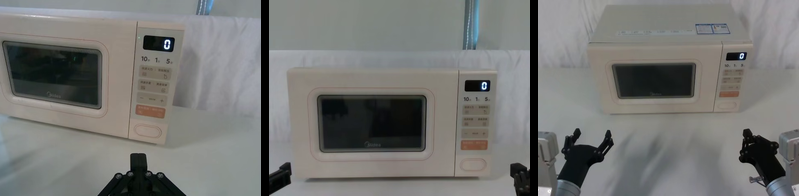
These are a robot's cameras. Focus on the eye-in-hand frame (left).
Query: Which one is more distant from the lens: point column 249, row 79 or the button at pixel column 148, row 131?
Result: Comparing the button at pixel column 148, row 131 and point column 249, row 79, the more distant object is point column 249, row 79.
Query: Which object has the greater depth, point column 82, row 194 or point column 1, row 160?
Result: In terms of distance to the camera, between point column 82, row 194 and point column 1, row 160 the larger belongs to point column 1, row 160.
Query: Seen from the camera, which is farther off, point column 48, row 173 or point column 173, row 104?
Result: Between point column 48, row 173 and point column 173, row 104, the greater distance from the camera belongs to point column 173, row 104.
